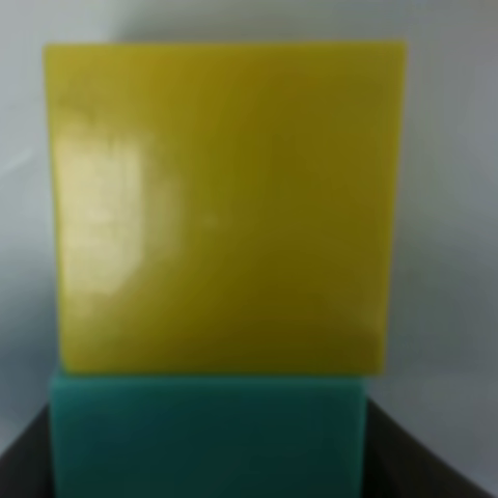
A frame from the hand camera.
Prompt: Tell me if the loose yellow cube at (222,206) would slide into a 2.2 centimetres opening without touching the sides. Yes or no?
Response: no

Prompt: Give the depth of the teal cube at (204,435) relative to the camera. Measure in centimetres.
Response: 9.3 centimetres

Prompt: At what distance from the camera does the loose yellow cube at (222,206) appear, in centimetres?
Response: 8.6 centimetres

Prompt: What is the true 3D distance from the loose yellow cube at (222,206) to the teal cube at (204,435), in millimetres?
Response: 34 millimetres

